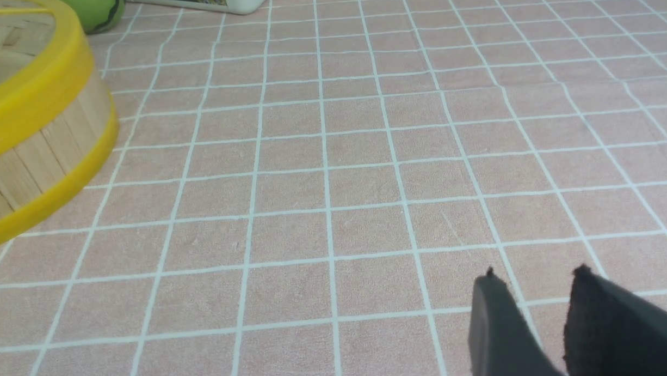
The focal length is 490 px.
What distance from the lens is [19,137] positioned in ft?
0.97

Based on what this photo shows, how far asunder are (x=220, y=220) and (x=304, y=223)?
5.4cm

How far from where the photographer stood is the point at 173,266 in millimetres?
292

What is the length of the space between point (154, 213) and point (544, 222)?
24.7 centimetres

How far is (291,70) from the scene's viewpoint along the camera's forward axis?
0.45m

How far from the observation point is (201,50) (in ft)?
1.59

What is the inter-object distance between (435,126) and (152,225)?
21.4cm

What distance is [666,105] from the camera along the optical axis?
37.7 centimetres

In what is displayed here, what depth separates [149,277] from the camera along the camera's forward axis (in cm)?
28.7

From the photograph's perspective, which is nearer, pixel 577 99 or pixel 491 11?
pixel 577 99

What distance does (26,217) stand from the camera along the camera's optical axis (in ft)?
1.04

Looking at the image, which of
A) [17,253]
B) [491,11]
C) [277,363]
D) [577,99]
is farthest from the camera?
[491,11]

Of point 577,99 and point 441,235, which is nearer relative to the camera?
point 441,235

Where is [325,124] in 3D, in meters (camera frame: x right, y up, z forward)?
(-0.007, 0.050, 0.385)

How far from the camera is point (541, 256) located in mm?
280

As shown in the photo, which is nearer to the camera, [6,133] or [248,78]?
[6,133]

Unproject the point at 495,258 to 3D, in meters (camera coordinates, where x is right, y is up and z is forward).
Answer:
(0.093, -0.040, 0.282)

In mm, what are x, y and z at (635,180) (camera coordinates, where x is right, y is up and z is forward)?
(196, 5, 320)

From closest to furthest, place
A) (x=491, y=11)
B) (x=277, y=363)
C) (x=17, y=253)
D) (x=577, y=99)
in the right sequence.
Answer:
(x=277, y=363) < (x=17, y=253) < (x=577, y=99) < (x=491, y=11)

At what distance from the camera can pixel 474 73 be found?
0.43m

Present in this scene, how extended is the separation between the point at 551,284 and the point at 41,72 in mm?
323

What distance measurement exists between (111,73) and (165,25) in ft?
0.33

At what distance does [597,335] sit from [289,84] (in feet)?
1.18
